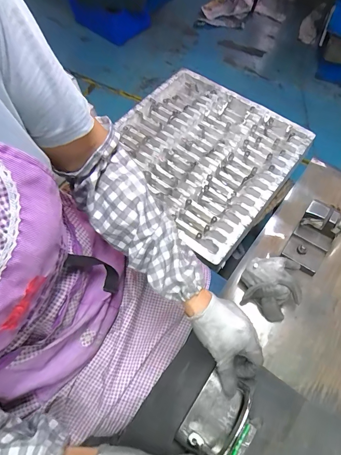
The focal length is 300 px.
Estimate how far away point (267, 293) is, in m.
0.425
